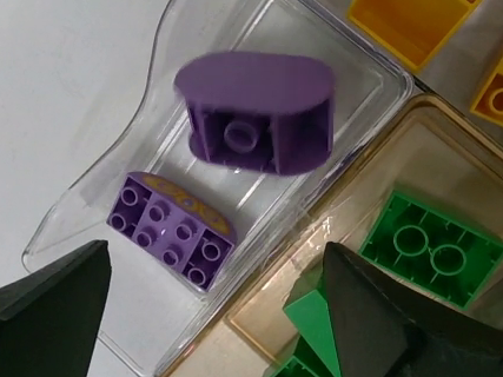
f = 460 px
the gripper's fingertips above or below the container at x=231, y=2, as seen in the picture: below
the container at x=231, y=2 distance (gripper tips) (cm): 12.3
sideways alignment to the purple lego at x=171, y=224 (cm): 2.5 left
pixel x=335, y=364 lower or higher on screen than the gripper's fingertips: lower
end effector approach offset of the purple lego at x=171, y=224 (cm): 5.3
